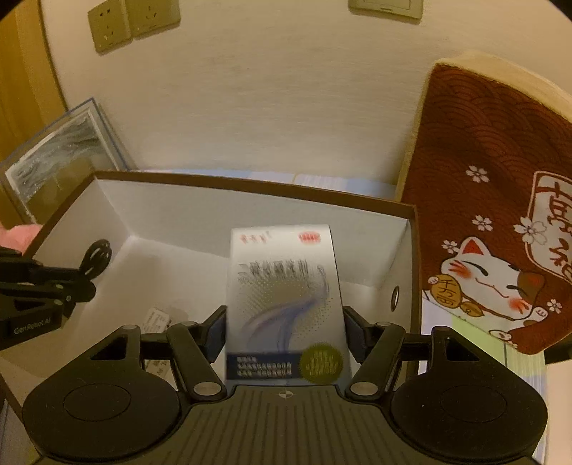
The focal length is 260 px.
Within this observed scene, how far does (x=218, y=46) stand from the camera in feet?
0.863

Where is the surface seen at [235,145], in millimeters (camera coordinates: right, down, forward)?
(-76, -155, 383)

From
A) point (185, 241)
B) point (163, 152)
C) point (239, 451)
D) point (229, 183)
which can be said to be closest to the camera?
point (239, 451)

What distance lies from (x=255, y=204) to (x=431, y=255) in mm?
160

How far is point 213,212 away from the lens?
0.787 feet

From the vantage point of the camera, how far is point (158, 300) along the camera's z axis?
27.0 cm

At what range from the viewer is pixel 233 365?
106 mm

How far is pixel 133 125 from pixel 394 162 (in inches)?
16.87

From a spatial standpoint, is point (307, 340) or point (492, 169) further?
point (492, 169)

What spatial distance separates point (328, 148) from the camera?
0.358 meters

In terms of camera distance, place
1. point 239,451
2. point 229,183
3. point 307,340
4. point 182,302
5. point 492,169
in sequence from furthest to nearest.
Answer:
point 182,302 > point 229,183 > point 492,169 > point 307,340 > point 239,451

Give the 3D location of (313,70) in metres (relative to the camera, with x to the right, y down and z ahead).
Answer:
(0.035, -0.216, 0.273)

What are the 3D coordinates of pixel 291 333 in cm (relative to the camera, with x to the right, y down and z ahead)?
(0.3, 3.8, 11.3)

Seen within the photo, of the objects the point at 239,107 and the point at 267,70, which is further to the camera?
the point at 239,107

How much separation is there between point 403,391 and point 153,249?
0.331m

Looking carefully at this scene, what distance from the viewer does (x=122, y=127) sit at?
37.5cm

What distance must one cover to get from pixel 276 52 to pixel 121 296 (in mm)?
349

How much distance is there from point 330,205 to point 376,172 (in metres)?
0.216

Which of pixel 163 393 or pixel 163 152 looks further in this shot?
pixel 163 152

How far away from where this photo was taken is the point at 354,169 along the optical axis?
0.373 metres

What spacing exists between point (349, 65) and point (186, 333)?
0.322 metres

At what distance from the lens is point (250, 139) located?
0.371 m

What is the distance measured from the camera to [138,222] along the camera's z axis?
0.299 meters
